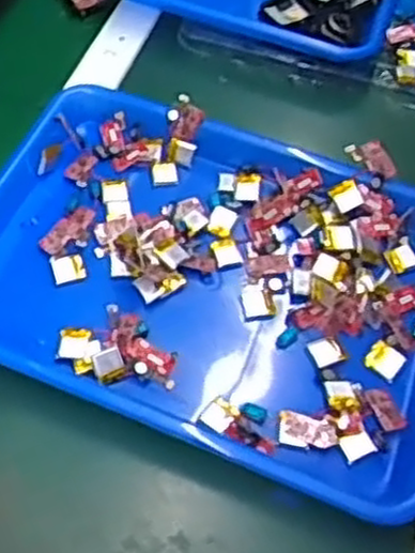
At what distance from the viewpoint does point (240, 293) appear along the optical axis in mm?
565

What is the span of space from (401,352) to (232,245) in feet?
0.44

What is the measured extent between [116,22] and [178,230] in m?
0.25

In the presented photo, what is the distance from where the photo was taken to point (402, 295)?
0.57 meters

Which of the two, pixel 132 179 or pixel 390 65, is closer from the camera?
pixel 132 179

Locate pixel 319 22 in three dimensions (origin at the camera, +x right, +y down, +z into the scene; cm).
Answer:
(9.6, -21.8, 70.6)

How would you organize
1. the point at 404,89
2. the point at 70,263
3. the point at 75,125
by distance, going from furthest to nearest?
1. the point at 404,89
2. the point at 75,125
3. the point at 70,263

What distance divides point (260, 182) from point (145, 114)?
10.2cm

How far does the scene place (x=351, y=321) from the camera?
561 mm

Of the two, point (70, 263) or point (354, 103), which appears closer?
point (70, 263)

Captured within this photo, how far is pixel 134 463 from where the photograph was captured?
0.50 metres

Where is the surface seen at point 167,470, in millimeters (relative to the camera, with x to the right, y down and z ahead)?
(-24, 113, 497)

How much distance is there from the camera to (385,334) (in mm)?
556

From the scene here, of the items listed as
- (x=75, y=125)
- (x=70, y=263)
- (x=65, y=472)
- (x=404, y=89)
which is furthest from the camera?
(x=404, y=89)

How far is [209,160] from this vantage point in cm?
62.6

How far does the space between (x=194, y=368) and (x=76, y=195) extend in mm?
161

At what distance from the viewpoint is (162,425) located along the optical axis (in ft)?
1.63

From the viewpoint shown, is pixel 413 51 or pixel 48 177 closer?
pixel 48 177

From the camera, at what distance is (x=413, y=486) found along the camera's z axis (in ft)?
1.57

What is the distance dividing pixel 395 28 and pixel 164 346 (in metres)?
0.39

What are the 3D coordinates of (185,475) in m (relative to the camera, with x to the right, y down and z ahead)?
(-0.013, 0.116, 0.495)

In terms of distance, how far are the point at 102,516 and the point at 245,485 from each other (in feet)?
0.28

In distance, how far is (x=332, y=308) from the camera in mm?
544
